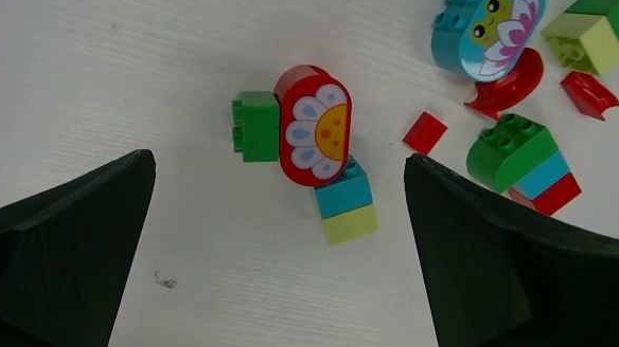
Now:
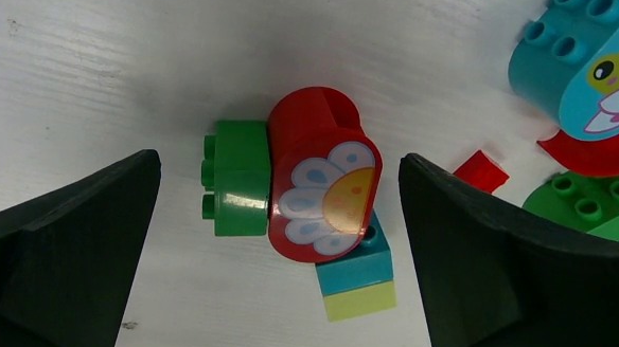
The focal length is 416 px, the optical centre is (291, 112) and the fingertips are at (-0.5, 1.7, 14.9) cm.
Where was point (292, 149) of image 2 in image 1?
[291, 92]
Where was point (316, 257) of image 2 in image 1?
[314, 181]
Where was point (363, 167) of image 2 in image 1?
[339, 104]
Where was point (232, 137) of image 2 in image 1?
[252, 97]
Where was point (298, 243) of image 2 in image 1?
[301, 168]
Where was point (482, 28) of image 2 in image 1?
[407, 20]
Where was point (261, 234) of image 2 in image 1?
[275, 160]
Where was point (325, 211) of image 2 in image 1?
[317, 139]
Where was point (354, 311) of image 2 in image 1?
[347, 234]
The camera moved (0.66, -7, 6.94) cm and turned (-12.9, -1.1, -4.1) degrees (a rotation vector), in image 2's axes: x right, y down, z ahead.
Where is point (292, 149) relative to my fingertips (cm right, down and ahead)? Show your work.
In image 1: (291, 92)
Lens distortion: small
With the camera's turn undone = (291, 92) rotated by (12.9, 1.1, 4.1) degrees = (304, -4)
Shift in y = -4 - 149 = -153 px
Pixels from centre = -4 - 112 = -116 px
Depth = (focal length × move down - pixels from centre × move ahead) / shift = (416 × (-7) - (-116) × 6.94) / (-153) = (-2912 - (-805.04)) / (-153) = -2106.96 / (-153) = 13.8 cm
Right of the camera = (x - centre x) × depth / focal length = (292 - 291) × 13.8 / 416 = 0.0 cm
Down from the camera = (y - centre y) × depth / focal length = (149 - 112) × 13.8 / 416 = 1.2 cm
From the fingertips = (right, down, depth) - fingertips = (0.0, 1.2, 13.8) - (-0.5, 1.7, 14.9) = (0.5, -0.5, -1.1) cm
Between the fingers? maybe
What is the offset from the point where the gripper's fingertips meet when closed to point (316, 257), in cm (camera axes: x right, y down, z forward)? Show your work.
In image 1: (314, 181)
Lens distortion: small
With the camera's turn undone = (314, 181) rotated by (12.9, 1.1, 4.1) degrees = (320, 89)
Shift in y = 89 - 257 = -168 px
Pixels from centre = 89 - 112 = -23 px
Depth = (focal length × move down - pixels from centre × move ahead) / shift = (416 × (-7) - (-23) × 6.94) / (-168) = (-2912 - (-159.62)) / (-168) = -2752.38 / (-168) = 16.4 cm
Right of the camera = (x - centre x) × depth / focal length = (316 - 291) × 16.4 / 416 = 1.0 cm
Down from the camera = (y - centre y) × depth / focal length = (257 - 112) × 16.4 / 416 = 5.7 cm
From the fingertips = (right, down, depth) - fingertips = (1.0, 5.7, 16.4) - (-0.5, 1.7, 14.9) = (1.5, 4.0, 1.5) cm
Between the fingers? no
